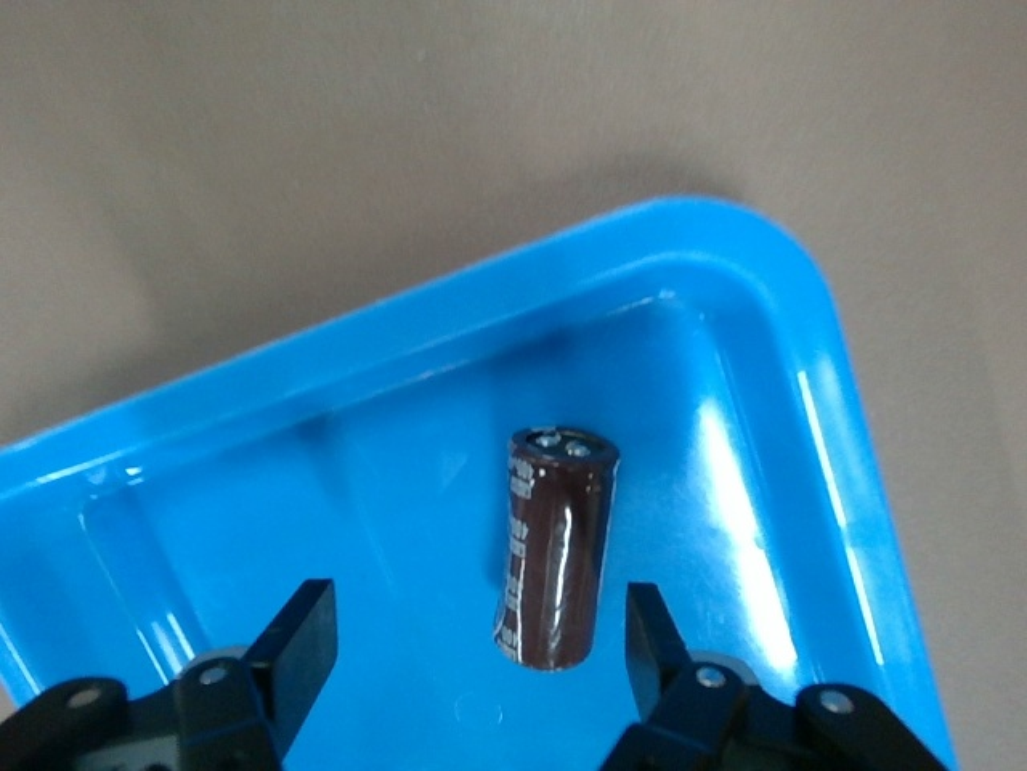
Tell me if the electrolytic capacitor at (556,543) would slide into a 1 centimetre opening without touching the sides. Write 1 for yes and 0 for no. 0
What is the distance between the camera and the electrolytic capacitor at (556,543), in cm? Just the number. 15.6
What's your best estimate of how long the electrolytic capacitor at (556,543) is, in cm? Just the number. 6.6
